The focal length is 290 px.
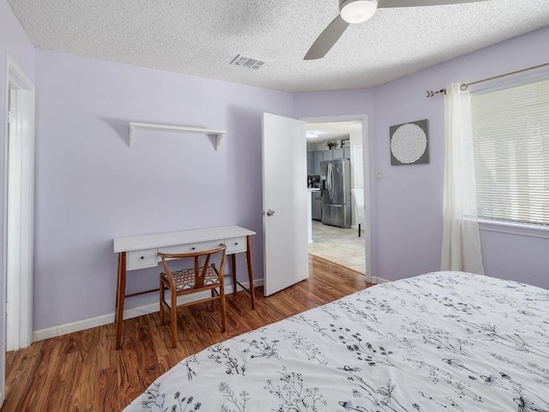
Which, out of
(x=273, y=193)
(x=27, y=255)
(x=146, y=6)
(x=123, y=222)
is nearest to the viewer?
(x=146, y=6)

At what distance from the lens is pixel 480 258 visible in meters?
2.38

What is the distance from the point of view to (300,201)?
3422 millimetres

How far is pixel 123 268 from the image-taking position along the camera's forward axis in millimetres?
2172

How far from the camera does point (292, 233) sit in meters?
3.33

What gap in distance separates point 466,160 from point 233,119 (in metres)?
2.30

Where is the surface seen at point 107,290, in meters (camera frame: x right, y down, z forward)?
(-1.46, 0.75, 2.55)

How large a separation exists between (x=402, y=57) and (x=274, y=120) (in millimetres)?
1334

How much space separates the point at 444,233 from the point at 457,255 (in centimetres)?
21

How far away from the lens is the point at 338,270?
394cm

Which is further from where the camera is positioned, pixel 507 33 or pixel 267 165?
pixel 267 165

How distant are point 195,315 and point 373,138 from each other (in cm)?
272

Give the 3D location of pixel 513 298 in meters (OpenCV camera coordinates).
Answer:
(1.14, 0.44, 1.33)

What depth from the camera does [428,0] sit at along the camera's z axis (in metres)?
1.29

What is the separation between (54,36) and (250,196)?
2084 mm

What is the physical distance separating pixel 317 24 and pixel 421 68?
1.41 m

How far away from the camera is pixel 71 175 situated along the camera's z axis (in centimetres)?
239

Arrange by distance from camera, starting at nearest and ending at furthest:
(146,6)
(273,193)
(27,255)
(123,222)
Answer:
(146,6) → (27,255) → (123,222) → (273,193)

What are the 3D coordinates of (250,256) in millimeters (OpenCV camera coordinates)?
(-229, 484, 2759)

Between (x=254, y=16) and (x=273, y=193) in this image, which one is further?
(x=273, y=193)

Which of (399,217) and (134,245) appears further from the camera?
(399,217)

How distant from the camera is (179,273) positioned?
247cm

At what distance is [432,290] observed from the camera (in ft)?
4.75
